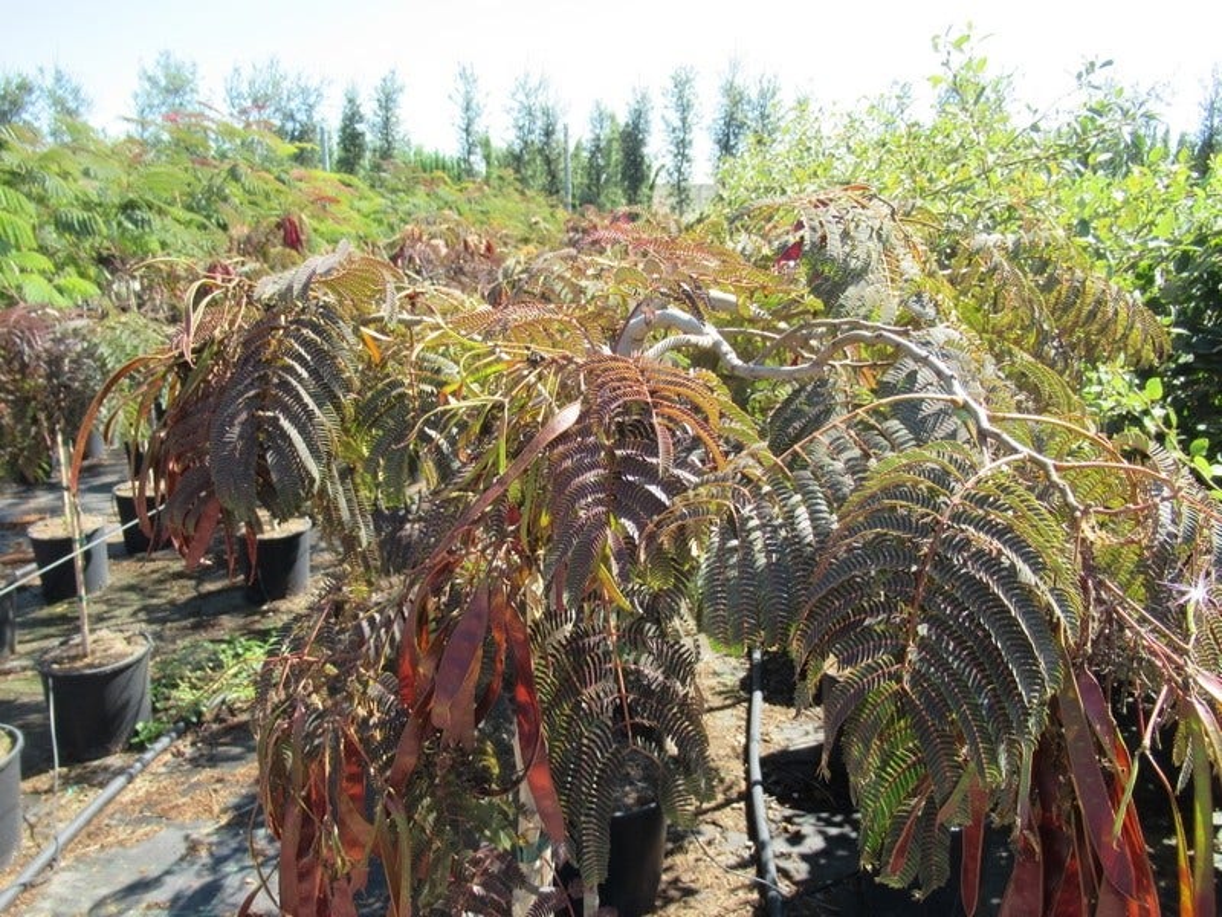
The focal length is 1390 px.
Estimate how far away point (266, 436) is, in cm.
212.7
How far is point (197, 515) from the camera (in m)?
2.167
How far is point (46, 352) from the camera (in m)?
4.592
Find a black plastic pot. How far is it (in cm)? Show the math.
Position in the image: (98, 705)
Endpoints: (55, 737), (151, 650)
Size in the image = √((151 - 55)² + (737 - 650)²) = 130 px
True size ≈ 37.1 cm
Depth = focal length · true size / size in the image = 1390 · 37.1 / 130 = 396.7 cm
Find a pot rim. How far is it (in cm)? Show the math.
Position in the image: (96, 670)
Endpoints: (40, 674), (151, 650)
Size in the image = √((151 - 40)² + (674 - 650)²) = 114 px
True size ≈ 33.0 cm
Depth = focal length · true size / size in the image = 1390 · 33.0 / 114 = 402.4 cm
